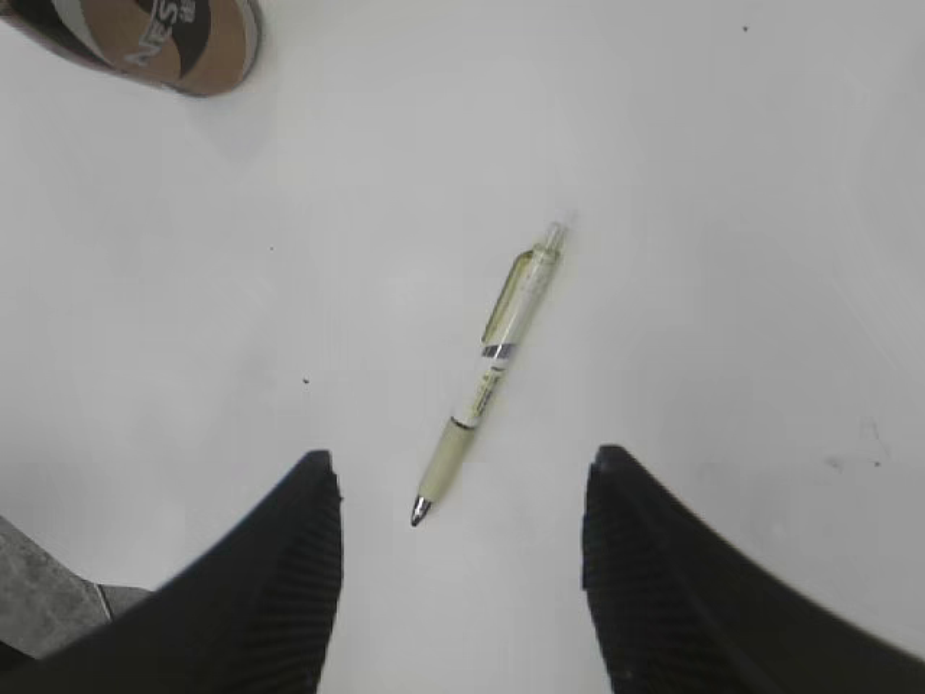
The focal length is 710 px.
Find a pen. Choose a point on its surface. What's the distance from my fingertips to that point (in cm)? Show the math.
Where the fingertips would meet: pixel (458, 468), depth ≈ 12.1 cm
Pen: pixel (489, 372), depth ≈ 29.7 cm
Forward = object depth - fingertip depth = 29.7 - 12.1 = 17.6 cm
Right of the fingertips ≈ 1.1 cm
Down from the fingertips ≈ -0.3 cm
Distance = √(forward² + right² + down²) = √(17.6² + 1.1² + (-0.3)²) = 17.6 cm
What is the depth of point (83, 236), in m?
0.379
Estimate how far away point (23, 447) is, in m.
0.410
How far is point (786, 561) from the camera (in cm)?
27.4
